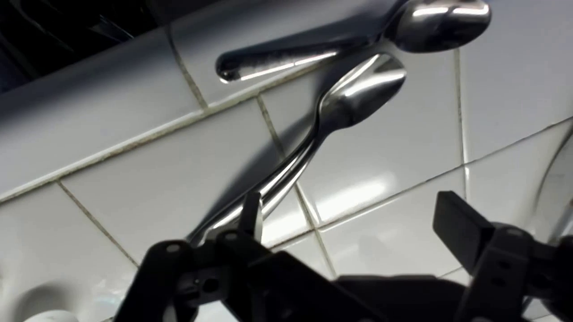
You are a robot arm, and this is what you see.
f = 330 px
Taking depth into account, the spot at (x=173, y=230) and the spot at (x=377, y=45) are 15.9 cm apart.
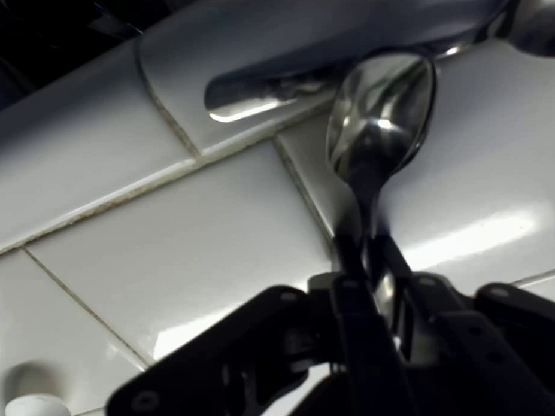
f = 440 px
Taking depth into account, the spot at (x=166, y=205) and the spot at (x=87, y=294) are 6.4 cm apart.
